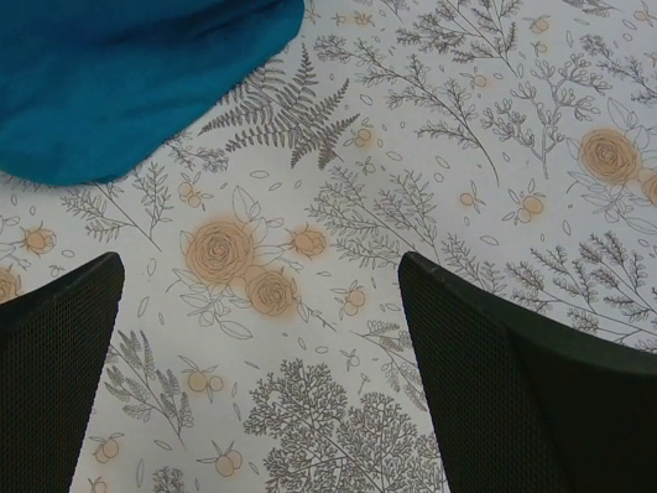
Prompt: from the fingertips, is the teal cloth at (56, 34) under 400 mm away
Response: yep

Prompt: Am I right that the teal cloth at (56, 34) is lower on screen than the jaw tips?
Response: nope

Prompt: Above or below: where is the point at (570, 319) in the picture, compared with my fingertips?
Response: below

